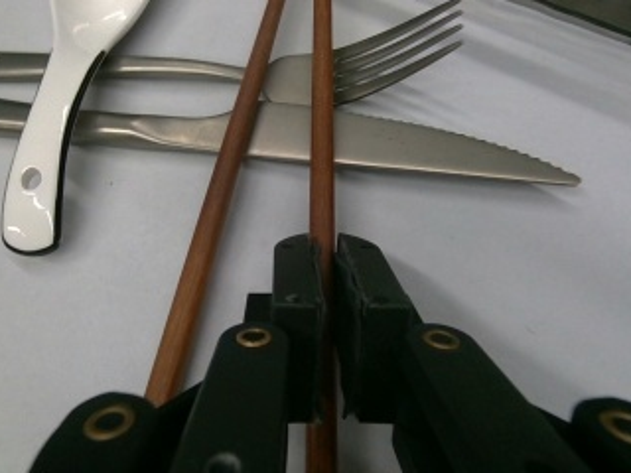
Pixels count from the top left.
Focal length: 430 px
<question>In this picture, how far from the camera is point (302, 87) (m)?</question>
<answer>0.138 meters</answer>
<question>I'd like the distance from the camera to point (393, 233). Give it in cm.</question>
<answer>12.0 centimeters</answer>
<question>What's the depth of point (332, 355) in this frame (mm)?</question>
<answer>88 millimeters</answer>
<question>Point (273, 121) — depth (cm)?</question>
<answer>13.2 centimeters</answer>
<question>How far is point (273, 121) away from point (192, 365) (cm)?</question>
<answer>7.5 centimeters</answer>
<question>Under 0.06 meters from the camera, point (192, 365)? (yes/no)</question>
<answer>No</answer>
